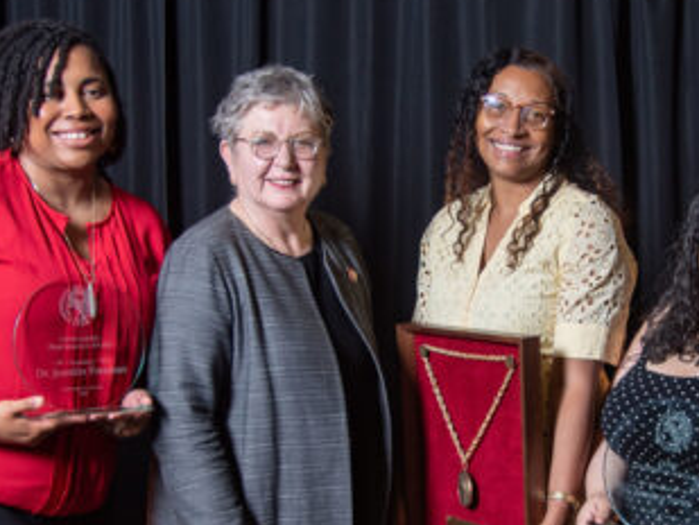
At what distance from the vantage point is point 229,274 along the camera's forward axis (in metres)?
2.06

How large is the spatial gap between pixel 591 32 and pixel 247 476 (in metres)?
1.80

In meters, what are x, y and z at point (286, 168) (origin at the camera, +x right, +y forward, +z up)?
(-0.12, 2.11, 0.17)

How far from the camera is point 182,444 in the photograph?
2.00 metres

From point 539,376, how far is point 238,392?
556 millimetres

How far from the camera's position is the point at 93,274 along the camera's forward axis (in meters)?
2.13

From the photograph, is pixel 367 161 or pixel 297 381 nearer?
pixel 297 381

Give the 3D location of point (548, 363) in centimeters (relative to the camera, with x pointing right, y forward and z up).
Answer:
(41, 230, -21)

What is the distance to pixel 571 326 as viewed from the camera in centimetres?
224

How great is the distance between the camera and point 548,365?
2304mm

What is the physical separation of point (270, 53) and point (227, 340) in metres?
1.40

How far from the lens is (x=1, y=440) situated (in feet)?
6.64

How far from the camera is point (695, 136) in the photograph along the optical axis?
3.25 m

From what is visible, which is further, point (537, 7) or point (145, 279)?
point (537, 7)

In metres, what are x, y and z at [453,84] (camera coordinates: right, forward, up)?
(0.30, 3.23, 0.51)

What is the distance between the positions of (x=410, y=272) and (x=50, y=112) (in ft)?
4.36

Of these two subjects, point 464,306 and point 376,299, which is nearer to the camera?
point 464,306

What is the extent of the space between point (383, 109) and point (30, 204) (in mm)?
1346

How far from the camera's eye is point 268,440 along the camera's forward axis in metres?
2.05

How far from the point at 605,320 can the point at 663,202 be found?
43.1 inches

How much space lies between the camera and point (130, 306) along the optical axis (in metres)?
2.14
